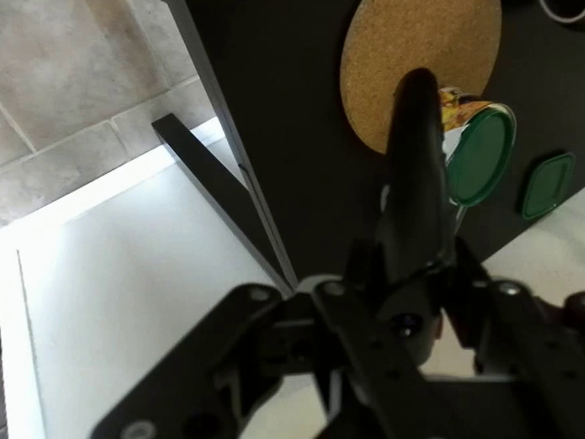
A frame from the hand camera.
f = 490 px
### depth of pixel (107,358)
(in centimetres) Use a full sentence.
The depth of pixel (107,358) is 72.0 centimetres.

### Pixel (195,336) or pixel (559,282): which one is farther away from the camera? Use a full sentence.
Ranking pixel (195,336) and pixel (559,282) by depth, the farther comes out as pixel (559,282).

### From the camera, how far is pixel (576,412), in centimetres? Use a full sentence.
Pixel (576,412) is at a depth of 7.6 centimetres.

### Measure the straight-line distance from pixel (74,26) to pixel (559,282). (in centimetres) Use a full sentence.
The distance from pixel (74,26) to pixel (559,282) is 89.4 centimetres.

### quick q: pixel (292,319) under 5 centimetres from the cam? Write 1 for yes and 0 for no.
0

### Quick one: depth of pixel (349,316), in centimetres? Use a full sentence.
In this image, the depth of pixel (349,316) is roughly 11.1 centimetres.

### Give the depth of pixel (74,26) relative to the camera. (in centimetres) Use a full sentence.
Pixel (74,26) lies at roughly 89.2 centimetres from the camera.

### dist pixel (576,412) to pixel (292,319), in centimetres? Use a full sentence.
Measured point to point, pixel (576,412) and pixel (292,319) are 6.1 centimetres apart.

